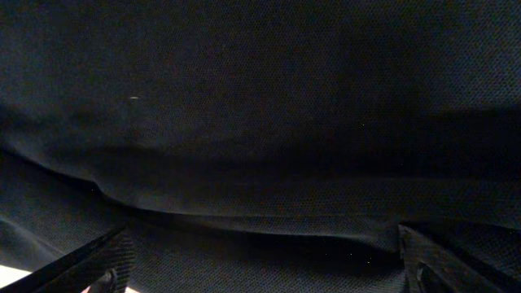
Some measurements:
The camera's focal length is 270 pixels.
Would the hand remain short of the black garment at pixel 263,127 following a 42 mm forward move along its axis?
Nope.
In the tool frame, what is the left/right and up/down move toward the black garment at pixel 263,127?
2 mm right, then 35 mm up.
